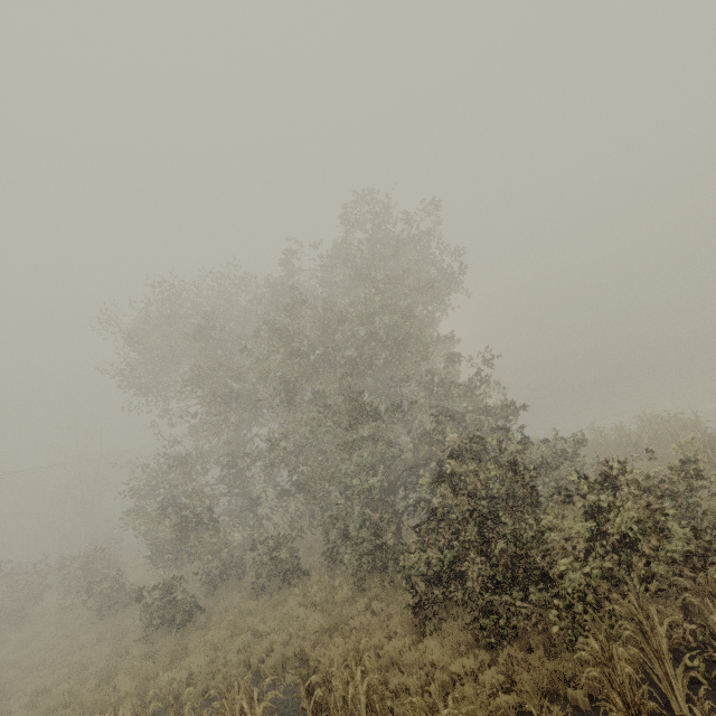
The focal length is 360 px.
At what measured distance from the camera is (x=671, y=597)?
8070 millimetres

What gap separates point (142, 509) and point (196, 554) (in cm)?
570

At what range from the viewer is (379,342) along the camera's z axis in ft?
47.9

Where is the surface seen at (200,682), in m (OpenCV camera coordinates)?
(-4.52, 9.35, 10.30)

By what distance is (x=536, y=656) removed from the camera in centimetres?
721

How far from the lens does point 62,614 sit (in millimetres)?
22062

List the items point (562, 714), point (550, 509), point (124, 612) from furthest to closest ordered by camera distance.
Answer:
point (124, 612) → point (550, 509) → point (562, 714)

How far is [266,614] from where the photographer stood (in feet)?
42.6

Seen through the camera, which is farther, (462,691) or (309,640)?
(309,640)

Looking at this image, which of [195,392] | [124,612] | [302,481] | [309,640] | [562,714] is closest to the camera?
[562,714]

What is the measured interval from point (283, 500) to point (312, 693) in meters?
11.4

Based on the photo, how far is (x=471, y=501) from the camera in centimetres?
829

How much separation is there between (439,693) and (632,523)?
4.70 metres

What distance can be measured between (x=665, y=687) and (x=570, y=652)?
5.97 feet

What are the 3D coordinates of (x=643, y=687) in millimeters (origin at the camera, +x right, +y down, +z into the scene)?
(4017, 4630, 5031)

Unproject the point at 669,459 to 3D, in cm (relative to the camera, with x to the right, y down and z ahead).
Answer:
(1409, 458, 1619)

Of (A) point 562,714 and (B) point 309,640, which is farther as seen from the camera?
(B) point 309,640

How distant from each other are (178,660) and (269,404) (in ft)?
29.1

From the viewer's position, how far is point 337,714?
22.6 feet

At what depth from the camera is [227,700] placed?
716cm

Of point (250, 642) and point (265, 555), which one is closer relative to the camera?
point (250, 642)

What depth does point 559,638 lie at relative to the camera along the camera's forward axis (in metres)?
7.15
